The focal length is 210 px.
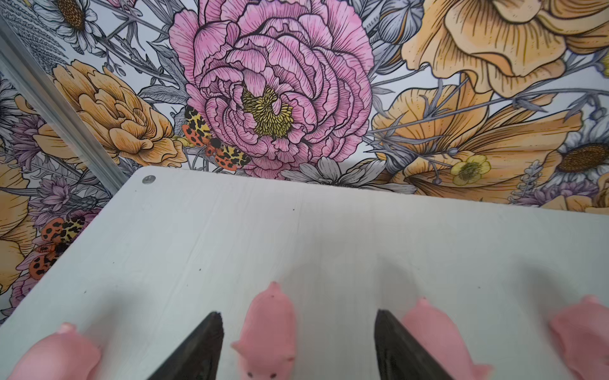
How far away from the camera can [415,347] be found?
70 mm

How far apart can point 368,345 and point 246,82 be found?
379 millimetres

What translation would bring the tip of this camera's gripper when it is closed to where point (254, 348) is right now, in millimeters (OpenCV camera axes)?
(-21, 18, 12)

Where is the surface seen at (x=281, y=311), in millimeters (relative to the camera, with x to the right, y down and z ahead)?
(-10, 57, 118)

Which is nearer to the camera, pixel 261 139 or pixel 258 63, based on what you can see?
pixel 258 63

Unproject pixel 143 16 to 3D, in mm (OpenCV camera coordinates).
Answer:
(-237, -264, 326)

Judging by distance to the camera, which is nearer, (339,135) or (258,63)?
(258,63)

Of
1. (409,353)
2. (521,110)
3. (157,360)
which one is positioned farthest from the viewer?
(521,110)

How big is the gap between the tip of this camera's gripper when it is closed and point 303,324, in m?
0.05

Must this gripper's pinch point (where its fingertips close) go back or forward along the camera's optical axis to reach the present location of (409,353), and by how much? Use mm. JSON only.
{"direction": "back", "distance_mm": 27}

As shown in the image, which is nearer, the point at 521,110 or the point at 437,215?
the point at 437,215

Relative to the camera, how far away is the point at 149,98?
427mm

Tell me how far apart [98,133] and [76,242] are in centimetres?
52.2

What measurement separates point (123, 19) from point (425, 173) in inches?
22.24

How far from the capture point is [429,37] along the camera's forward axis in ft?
0.89

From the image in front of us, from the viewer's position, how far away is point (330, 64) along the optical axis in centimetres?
31.7

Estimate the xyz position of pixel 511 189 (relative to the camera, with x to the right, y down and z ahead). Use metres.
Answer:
(0.394, -0.021, 0.393)

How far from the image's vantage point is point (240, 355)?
0.347 ft

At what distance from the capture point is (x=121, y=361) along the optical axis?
0.12m

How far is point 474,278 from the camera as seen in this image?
0.16 meters

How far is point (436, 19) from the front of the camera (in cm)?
25.9

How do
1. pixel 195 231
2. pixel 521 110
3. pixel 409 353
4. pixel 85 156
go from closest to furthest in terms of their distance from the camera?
pixel 409 353 < pixel 195 231 < pixel 521 110 < pixel 85 156

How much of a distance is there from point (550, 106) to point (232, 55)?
463mm

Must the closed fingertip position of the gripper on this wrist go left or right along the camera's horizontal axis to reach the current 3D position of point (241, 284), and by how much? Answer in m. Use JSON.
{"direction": "left", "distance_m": 0.040}

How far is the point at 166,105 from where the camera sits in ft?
1.41

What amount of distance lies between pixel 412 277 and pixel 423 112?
0.28m

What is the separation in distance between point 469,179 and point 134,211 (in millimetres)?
511
